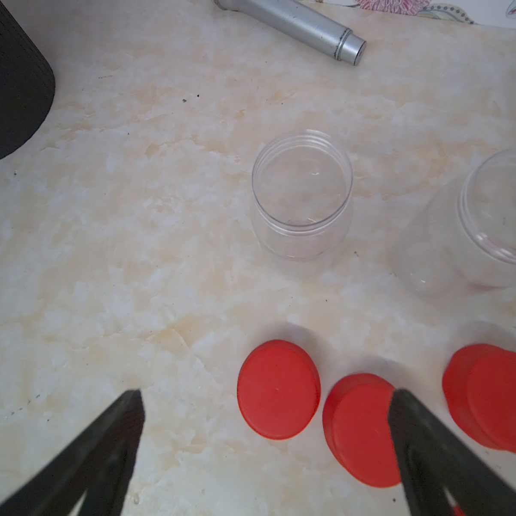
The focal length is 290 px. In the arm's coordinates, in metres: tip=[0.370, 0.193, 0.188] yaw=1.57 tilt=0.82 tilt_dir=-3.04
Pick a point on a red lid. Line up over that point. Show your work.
Red lid: at (279, 380)
Spot straight below the gripper: (285, 383)
Gap right in the image ~ -0.005 m
Gap up in the image ~ 0.002 m
Image right, in the arm's axes = (cos(yaw), sin(yaw)) = (cos(1.57), sin(1.57)) = (0.001, 1.000)
Image up, in the arm's axes = (-sin(yaw), cos(yaw)) = (-1.000, 0.001)
Move = gap right * image right + gap up * image up = -0.005 * (0.001, 1.000) + 0.002 * (-1.000, 0.001) = (-0.002, -0.005) m
Target = tip + move = (0.370, 0.193) + (-0.002, -0.005) = (0.368, 0.188) m
Distance to move = sqrt((-0.002)**2 + (-0.005)**2) = 0.005 m
Lined up already (within 0.02 m)? 0.005 < 0.02, so yes
